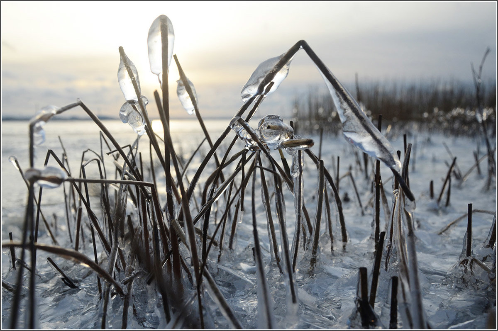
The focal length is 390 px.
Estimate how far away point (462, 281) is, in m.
0.418
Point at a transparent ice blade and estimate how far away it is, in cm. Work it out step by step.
Location: (261, 75)
Endpoints: (241, 96), (293, 56)
Apparent size = sqrt((293 - 241)^2 + (96 - 56)^2) = 66 px
Real size ≈ 5.6 cm
Depth = focal length * real size / apparent size = 390 * 5.6 / 66 = 33.1 cm
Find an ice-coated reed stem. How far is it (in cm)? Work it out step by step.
Location: (318, 216)
Endpoints: (313, 269), (323, 161)
Apparent size = sqrt((323 - 313)^2 + (269 - 161)^2) = 108 px
Real size ≈ 12.4 cm
Depth = focal length * real size / apparent size = 390 * 12.4 / 108 = 44.8 cm
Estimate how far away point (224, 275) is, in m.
0.459
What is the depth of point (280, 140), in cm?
36.6
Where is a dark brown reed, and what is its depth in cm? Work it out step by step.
Location: (270, 218)
Endpoints: (257, 153), (281, 271)
Apparent size = sqrt((281 - 257)^2 + (271 - 153)^2) = 120 px
Real size ≈ 12.0 cm
Depth = focal length * real size / apparent size = 390 * 12.0 / 120 = 39.0 cm
